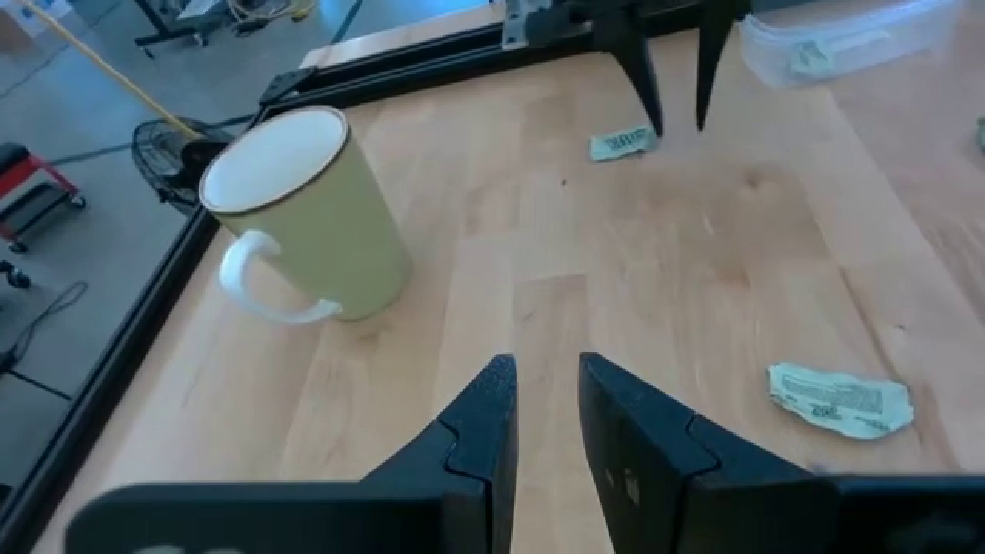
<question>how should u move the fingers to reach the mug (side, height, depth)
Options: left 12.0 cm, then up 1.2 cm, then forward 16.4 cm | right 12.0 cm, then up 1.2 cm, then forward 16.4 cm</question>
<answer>left 12.0 cm, then up 1.2 cm, then forward 16.4 cm</answer>
